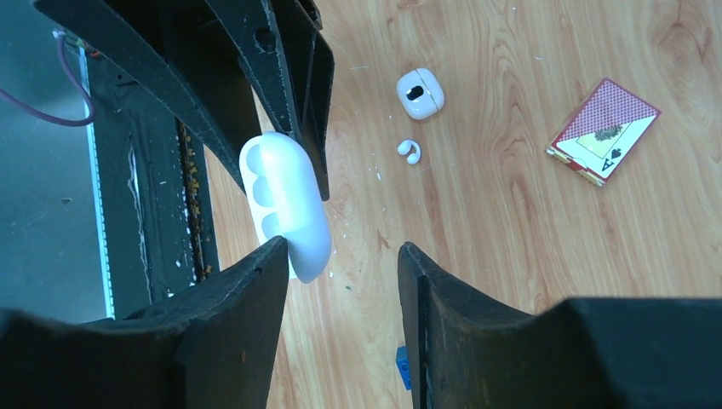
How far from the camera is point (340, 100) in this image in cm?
43.7

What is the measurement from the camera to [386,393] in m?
0.408

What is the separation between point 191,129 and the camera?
157 millimetres

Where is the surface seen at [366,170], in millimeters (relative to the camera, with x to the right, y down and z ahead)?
(11, -37, 426)

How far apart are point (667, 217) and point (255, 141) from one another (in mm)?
427

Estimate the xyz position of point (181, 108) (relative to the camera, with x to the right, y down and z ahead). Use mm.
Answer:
(-73, -39, 152)

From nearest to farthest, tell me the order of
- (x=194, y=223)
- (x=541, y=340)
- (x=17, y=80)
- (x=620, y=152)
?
(x=541, y=340) → (x=620, y=152) → (x=194, y=223) → (x=17, y=80)

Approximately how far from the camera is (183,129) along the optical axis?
0.482 metres

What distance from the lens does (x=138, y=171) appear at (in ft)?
1.542

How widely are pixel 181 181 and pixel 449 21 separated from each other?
379 mm

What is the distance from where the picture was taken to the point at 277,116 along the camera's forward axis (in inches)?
6.00

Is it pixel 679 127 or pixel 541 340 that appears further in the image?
pixel 679 127

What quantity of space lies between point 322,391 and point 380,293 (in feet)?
0.434

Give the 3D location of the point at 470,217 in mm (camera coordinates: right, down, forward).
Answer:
(125, 17, 405)

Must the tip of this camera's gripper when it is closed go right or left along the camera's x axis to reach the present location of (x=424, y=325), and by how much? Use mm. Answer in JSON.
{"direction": "right", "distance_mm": 22}

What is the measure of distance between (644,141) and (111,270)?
0.643 m

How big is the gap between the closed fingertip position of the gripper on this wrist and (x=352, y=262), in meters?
0.278

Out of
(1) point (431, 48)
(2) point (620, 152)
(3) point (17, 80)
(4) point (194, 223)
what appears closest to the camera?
(2) point (620, 152)

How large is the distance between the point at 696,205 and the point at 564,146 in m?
0.146

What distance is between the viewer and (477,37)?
0.416m

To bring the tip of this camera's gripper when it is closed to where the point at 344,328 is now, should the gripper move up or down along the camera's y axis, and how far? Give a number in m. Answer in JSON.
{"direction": "down", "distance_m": 0.127}

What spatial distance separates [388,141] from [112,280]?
392 millimetres

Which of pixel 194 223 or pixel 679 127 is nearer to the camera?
pixel 679 127

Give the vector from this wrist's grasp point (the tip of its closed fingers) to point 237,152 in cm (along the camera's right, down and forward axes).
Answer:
(-4.9, -4.1, 2.0)

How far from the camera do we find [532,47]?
15.95 inches

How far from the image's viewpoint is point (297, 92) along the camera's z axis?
0.162m

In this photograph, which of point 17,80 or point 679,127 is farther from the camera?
point 17,80
